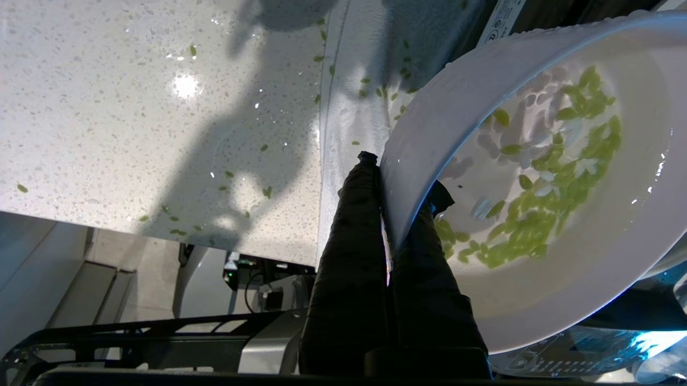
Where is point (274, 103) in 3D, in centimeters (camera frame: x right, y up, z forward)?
(-6.4, 8.8, 32.7)

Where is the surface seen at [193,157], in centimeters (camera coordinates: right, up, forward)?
(-14.1, 3.8, 32.9)

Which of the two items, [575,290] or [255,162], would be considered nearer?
[575,290]

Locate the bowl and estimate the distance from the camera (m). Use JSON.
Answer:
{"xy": [563, 300], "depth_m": 0.162}

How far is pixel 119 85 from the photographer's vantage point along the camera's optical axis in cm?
28.4

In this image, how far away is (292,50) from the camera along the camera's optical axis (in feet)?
1.019

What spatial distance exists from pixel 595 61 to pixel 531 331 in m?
0.117

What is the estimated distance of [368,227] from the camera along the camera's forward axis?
0.099 metres

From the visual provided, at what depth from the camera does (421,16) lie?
1.066 ft

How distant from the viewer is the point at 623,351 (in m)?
0.301

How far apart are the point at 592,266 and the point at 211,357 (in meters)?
0.401

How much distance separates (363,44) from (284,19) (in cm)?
7.4

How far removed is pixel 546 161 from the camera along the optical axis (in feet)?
0.500

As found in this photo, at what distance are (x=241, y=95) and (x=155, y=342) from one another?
0.282 metres

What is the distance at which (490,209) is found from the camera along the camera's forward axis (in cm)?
16.1

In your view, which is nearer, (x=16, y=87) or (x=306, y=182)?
(x=16, y=87)

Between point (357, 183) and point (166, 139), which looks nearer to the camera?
point (357, 183)

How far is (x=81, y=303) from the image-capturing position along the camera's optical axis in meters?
1.109
